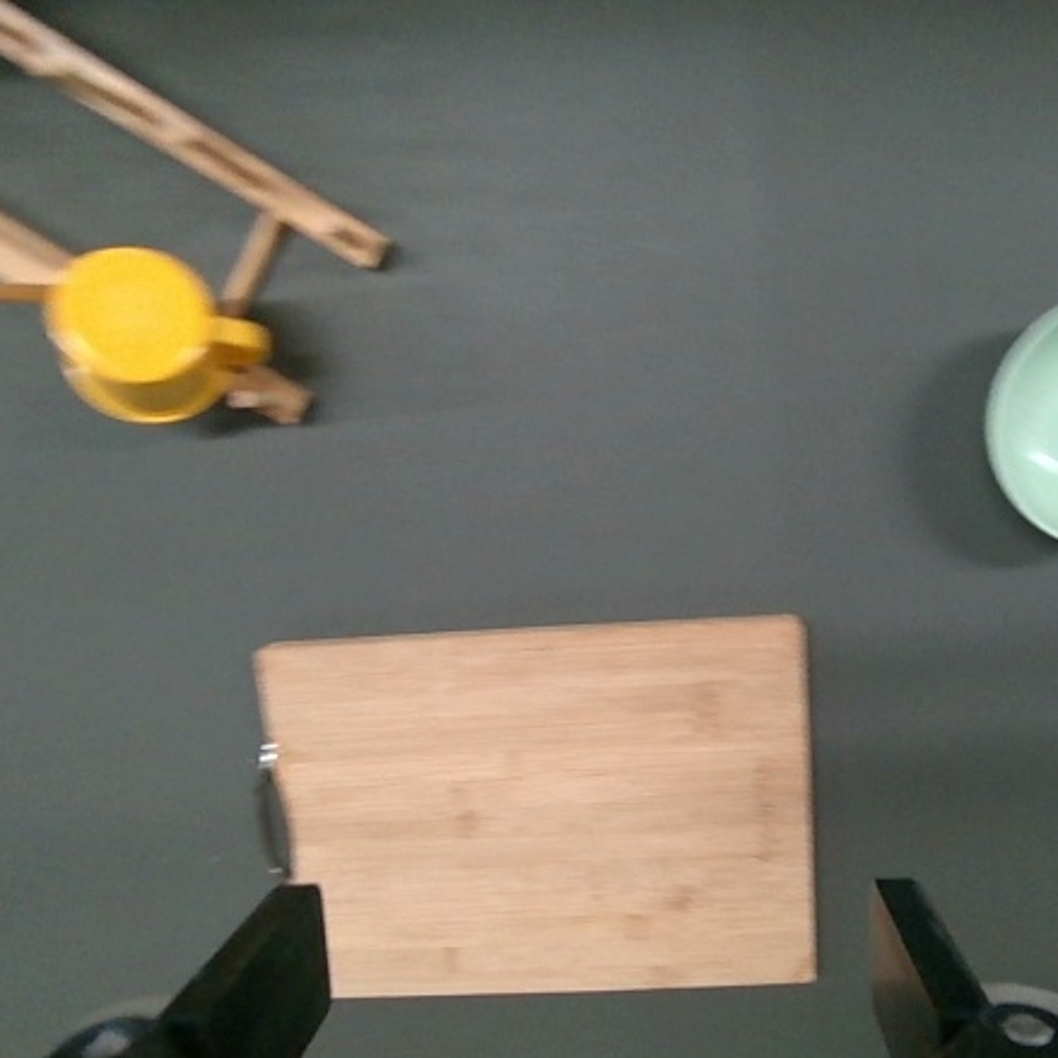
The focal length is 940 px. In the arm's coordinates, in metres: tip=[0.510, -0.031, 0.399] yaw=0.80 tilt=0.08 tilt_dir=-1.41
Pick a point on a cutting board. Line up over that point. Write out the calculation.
Cutting board: at (543, 808)
Going straight down, the gripper lands at: (677, 587)
Offset right in the picture ≈ -0.085 m
Offset up in the picture ≈ -0.137 m
Picture right, in the arm's axes = (cos(yaw), sin(yaw)) = (cos(0.80), sin(0.80)) = (0.697, 0.717)
Picture up, in the arm's axes = (-sin(yaw), cos(yaw)) = (-0.717, 0.697)
Move = offset right × picture right + offset up × picture up = -0.085 × (0.697, 0.717) + (-0.137) × (-0.717, 0.697) = (0.039, -0.156) m
Target = tip + move = (0.510, -0.031) + (0.039, -0.156) = (0.549, -0.187) m
Distance to move = √(0.039² + (-0.156)²) = 0.161 m
Lined up before moving (within 0.02 m)? 0.161 ≥ 0.02, so no
